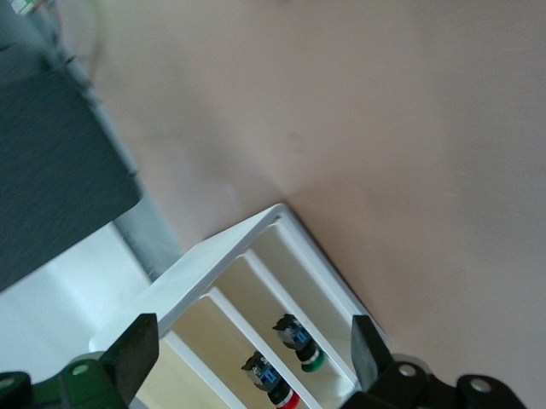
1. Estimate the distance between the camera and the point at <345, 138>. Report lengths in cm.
34.4
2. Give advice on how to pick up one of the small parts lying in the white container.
Grip it gently around its body and lift it straight out so it clears the dividers.
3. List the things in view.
White divided container, two small dark parts, gripper fingers, dark grey panel, beige surface
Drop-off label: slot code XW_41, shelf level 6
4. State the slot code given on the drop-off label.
XW_41
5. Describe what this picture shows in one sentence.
Two black gripper fingers reach toward a white divided container holding two small dark parts with coloured ends, above a plain beige surface.
